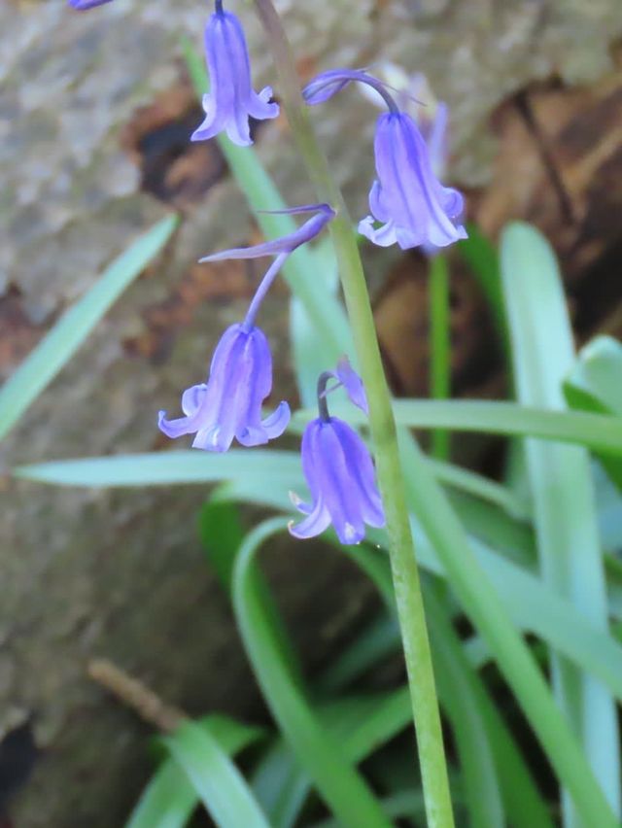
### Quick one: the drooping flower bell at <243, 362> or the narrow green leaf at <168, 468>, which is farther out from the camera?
Looks like the narrow green leaf.

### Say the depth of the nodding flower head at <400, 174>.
16.1 centimeters, roughly.

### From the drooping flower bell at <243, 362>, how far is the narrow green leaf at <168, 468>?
roughly 8.1 centimeters

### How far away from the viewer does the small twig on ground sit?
Looks like 27.0 centimeters.

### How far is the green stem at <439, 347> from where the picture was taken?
Maybe 29.3 centimeters.

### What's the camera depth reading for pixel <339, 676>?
That's 30.2 centimeters.

